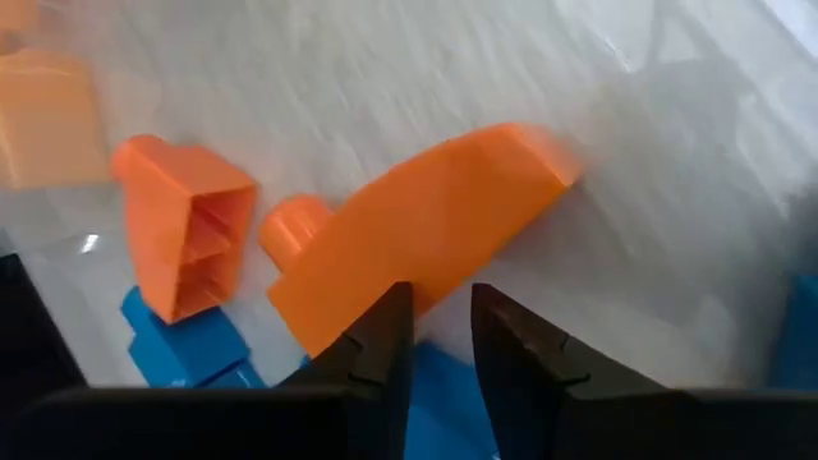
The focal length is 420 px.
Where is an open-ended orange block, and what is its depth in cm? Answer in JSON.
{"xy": [185, 243], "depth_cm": 16.7}
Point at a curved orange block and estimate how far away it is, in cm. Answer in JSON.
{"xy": [422, 243], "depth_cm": 9.9}
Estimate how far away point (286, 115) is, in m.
0.16
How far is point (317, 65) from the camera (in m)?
0.15
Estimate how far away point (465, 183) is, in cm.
9.3
